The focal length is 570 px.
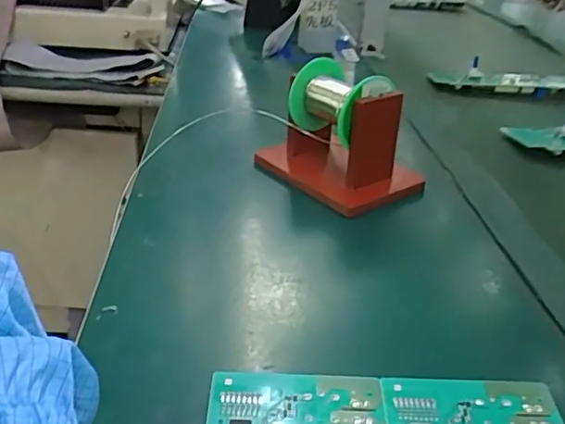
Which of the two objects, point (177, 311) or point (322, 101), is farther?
point (322, 101)

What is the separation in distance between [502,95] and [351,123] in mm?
469

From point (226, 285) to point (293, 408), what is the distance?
137mm

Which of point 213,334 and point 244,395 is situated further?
point 213,334

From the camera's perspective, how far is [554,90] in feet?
2.787

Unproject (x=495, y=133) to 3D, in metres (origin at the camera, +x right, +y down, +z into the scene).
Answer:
(0.262, -0.096, 0.704)

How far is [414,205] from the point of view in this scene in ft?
1.712

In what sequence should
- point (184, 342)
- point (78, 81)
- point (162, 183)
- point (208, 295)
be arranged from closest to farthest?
point (184, 342)
point (208, 295)
point (162, 183)
point (78, 81)

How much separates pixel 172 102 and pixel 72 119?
0.207m

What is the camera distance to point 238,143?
0.601 meters

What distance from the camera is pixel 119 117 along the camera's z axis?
1.045 m

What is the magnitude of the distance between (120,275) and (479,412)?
24.4 cm

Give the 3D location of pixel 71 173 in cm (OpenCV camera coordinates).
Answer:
(-41.6, -7.6, 113.4)

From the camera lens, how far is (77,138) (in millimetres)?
1062

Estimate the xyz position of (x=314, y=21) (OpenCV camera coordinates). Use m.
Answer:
(0.053, -0.318, 0.959)

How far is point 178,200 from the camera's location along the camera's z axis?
0.501 metres

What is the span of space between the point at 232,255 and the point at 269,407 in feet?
0.548

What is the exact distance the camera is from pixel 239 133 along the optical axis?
24.38 inches

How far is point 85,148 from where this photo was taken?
1081 mm

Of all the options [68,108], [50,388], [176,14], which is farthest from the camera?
[176,14]

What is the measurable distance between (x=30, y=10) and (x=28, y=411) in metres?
1.041

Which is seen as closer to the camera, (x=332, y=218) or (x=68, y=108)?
(x=332, y=218)

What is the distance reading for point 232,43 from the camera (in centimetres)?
105.8
